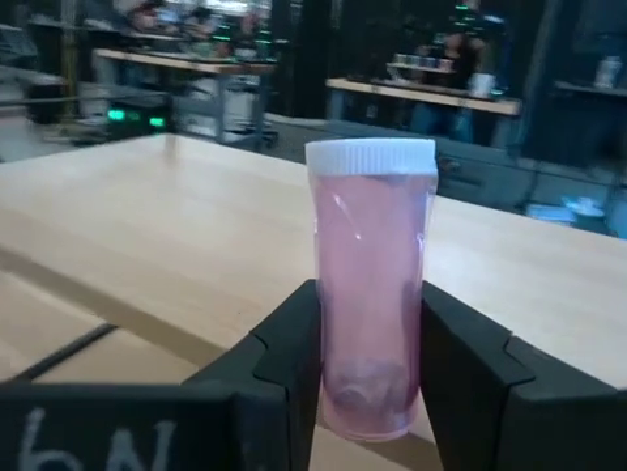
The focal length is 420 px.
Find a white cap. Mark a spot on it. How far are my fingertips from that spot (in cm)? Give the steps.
Where the fingertips would meet: pixel (364, 303), depth ≈ 10.9 cm
White cap: pixel (372, 158), depth ≈ 7.6 cm
Forward = object depth - fingertip depth = 7.6 - 10.9 = -3.3 cm
Right of the fingertips ≈ -0.2 cm
Down from the fingertips ≈ -3.2 cm
Total distance = √(forward² + right² + down²) = √((-3.3)² + (-0.2)² + (-3.2)²) = 4.6 cm
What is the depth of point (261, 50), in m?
3.70
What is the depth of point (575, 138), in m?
2.98
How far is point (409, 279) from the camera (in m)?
0.08
